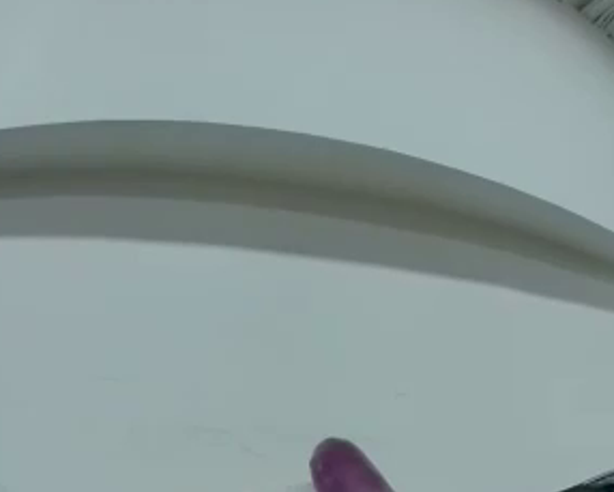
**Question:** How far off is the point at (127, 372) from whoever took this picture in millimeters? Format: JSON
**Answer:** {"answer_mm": 517}

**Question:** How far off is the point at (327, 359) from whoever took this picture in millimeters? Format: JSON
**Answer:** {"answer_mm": 608}

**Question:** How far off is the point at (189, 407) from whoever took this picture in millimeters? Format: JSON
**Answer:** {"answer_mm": 515}

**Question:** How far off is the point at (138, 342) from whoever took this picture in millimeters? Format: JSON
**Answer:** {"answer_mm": 545}

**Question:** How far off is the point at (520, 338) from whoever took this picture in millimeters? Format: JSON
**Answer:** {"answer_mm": 737}

